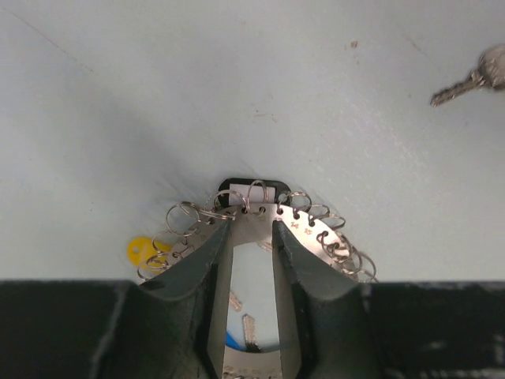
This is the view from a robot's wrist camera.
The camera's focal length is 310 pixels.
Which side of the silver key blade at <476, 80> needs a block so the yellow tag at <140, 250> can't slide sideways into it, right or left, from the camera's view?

Left.

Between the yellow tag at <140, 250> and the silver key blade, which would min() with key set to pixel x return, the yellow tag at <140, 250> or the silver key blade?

The yellow tag.

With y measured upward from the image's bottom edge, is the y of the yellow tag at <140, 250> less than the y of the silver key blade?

Yes.

